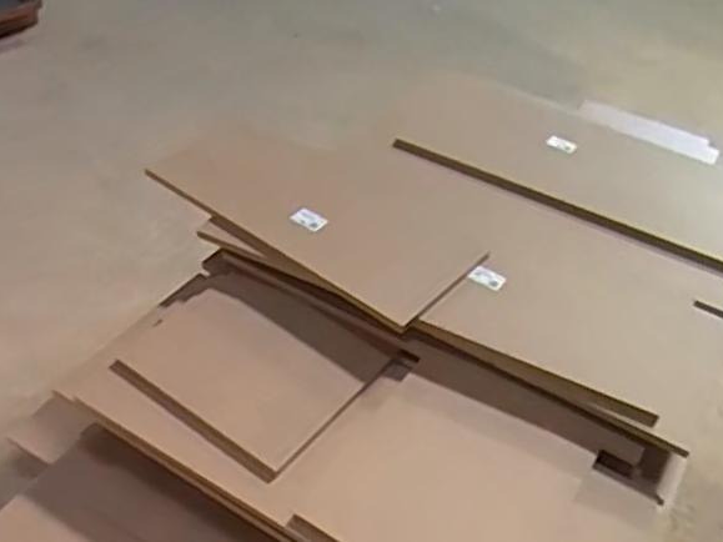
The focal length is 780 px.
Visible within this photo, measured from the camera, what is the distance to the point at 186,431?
1256 mm

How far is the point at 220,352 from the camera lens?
1351 mm

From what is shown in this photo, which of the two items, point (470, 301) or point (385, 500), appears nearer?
point (385, 500)

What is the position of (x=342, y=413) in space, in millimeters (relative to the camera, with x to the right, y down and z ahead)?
(-30, 228, 1252)

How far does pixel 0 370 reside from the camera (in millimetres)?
2296

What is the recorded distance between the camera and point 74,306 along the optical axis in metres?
2.315

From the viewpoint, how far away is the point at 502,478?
1.171m

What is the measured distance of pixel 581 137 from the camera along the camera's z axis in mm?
1842

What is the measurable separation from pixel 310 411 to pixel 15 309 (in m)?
1.401

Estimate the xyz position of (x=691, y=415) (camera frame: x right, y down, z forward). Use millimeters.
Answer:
(577, 253, 1346)

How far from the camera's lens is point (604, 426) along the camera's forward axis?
120.8 cm

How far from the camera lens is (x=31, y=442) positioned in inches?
68.98

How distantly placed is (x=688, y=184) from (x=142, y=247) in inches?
59.99

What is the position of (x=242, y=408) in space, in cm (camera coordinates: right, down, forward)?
(-18.8, 21.9, 125.5)

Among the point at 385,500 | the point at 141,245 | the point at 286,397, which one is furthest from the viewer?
the point at 141,245

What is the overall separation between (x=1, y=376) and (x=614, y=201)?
5.766ft

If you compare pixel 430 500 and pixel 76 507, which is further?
pixel 76 507

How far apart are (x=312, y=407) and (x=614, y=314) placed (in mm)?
572

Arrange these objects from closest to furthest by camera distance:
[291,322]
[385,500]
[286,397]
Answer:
[385,500] → [286,397] → [291,322]

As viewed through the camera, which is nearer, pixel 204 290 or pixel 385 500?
pixel 385 500

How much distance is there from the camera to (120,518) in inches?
50.74

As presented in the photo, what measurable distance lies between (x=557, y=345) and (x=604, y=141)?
0.684 metres

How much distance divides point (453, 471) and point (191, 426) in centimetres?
41.9
